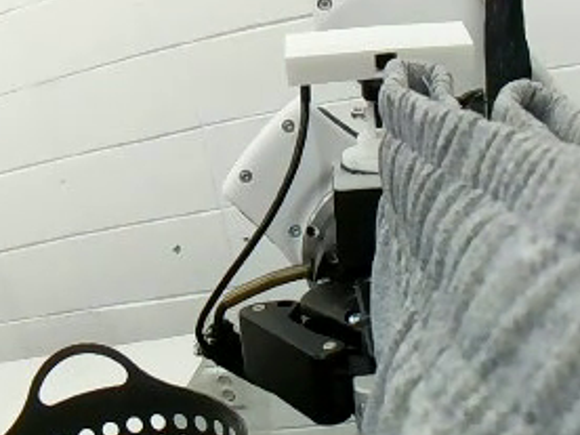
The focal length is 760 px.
How far away from the viewer does the spot at pixel x=99, y=223 sit in metres? -> 1.75 meters
Please give distance of the spot at pixel x=11, y=339 from the spot at pixel x=171, y=410. Use metres. -> 1.40 meters
Compared to the spot at pixel x=171, y=410, how much farther from the lens is the spot at pixel x=125, y=219 in metres? -> 1.12 meters
Check whether the spot at pixel x=131, y=230 lies at a greater depth than the spot at pixel x=148, y=362. Reply YES or NO. -> YES
How far away from the viewer does the spot at pixel x=11, y=339 sit in metres? -> 1.86 meters
Could you check if the spot at pixel x=15, y=91 is closer to the camera than 3 meters? Reply YES or NO. -> YES
What is the true 3D distance from the spot at pixel x=15, y=91 to the spot at pixel x=125, y=219 in metres? -> 0.41 meters
